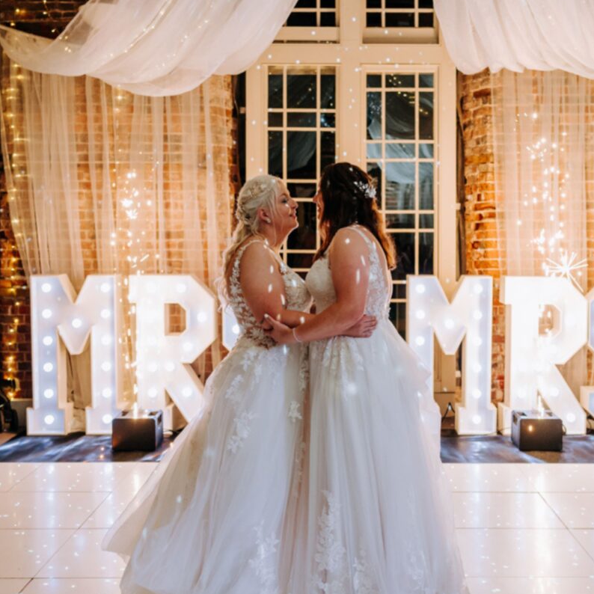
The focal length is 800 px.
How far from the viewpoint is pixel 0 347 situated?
5.81 metres

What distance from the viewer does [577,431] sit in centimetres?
523

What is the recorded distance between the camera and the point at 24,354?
580 centimetres

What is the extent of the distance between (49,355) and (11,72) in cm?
196

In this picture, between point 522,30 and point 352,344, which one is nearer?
point 352,344

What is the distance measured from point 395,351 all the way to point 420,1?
3.92m

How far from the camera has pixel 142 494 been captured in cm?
286

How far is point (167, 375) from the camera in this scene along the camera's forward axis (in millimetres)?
5215

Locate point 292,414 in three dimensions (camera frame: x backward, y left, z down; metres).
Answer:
(-2.69, 0.02, 0.40)

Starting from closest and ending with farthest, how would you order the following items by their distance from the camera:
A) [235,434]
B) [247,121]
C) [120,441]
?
[235,434]
[120,441]
[247,121]

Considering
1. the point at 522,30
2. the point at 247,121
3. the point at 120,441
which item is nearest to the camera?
the point at 522,30

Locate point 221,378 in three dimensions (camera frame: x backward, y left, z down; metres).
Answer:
(-2.79, 0.26, 0.28)

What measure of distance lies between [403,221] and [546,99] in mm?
1295

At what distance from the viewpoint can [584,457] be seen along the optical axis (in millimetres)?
4703

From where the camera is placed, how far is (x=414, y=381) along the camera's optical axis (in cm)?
272

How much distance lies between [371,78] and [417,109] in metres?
0.41

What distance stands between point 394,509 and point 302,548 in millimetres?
317

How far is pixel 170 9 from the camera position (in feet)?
12.3

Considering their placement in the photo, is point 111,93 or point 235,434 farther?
point 111,93

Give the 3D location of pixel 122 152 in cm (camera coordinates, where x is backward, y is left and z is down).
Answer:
(-553, 119, -98)

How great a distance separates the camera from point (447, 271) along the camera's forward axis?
227 inches

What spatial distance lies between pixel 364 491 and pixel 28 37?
408 cm
